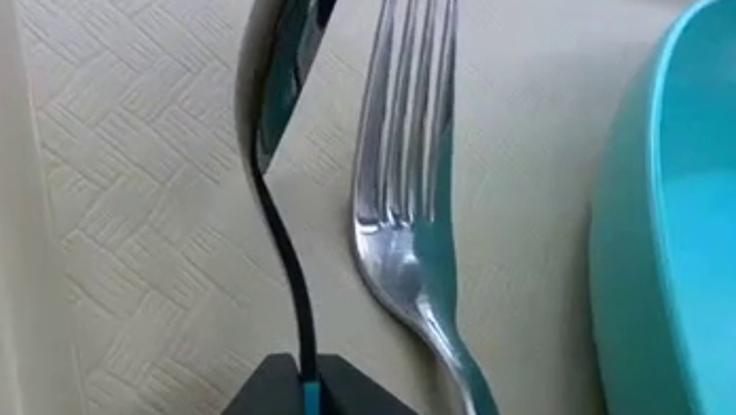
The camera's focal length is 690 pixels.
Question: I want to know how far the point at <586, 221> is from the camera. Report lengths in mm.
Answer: Looks like 193 mm.

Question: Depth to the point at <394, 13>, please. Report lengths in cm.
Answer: 17.6 cm or so.

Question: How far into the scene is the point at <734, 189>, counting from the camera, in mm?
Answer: Maybe 239 mm.

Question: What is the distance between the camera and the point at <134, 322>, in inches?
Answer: 4.0 in, roughly.

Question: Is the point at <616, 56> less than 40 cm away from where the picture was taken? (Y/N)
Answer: Y.

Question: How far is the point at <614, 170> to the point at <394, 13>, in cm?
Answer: About 6.3 cm.

